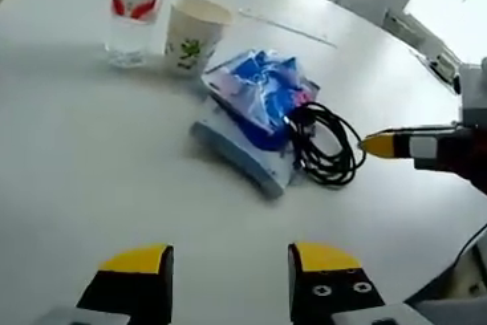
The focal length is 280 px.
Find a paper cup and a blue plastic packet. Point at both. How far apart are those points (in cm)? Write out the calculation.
Paper cup: pixel (201, 20), depth ~ 26.9 cm
Blue plastic packet: pixel (259, 85), depth ~ 27.3 cm
Offset in the image plane ~ 8.8 cm
Depth offset = 27.3 - 26.9 = 0.4 cm
Total distance = sqrt(offset in the image plane**2 + depth offset**2) = sqrt(8.8**2 + 0.4**2) = 8.8 cm
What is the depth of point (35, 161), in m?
0.179
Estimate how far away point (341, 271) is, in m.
0.086
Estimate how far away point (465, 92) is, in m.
0.201
